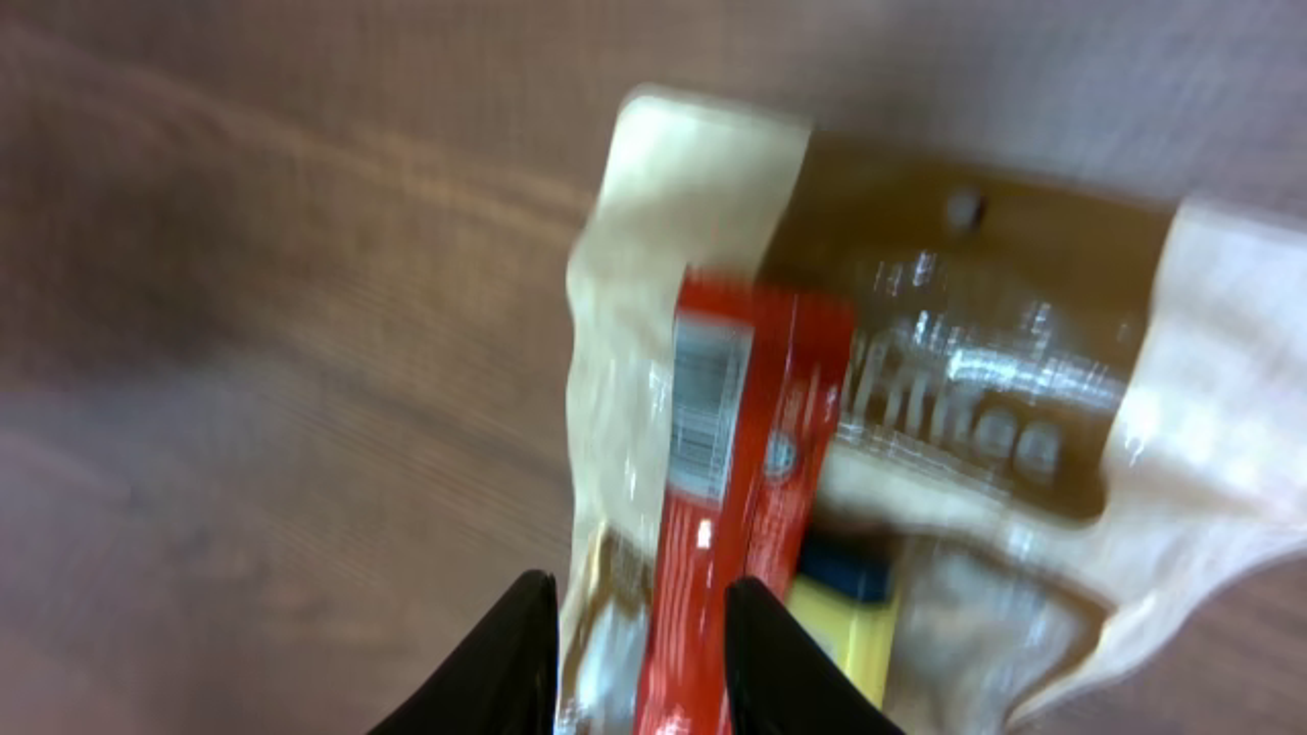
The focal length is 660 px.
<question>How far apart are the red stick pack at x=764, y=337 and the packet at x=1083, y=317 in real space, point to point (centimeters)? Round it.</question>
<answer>About 6 centimeters, straight-line.</answer>
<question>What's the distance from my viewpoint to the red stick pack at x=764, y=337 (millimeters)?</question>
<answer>About 119 millimeters from the camera.</answer>
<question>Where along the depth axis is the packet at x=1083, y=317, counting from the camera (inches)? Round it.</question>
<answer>Depth: 5 inches.</answer>
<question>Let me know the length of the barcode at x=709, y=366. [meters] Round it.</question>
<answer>My estimate is 0.03 meters.</answer>
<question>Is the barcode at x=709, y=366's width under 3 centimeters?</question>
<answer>Yes.</answer>
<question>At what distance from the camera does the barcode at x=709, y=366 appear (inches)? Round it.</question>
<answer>5 inches from the camera.</answer>
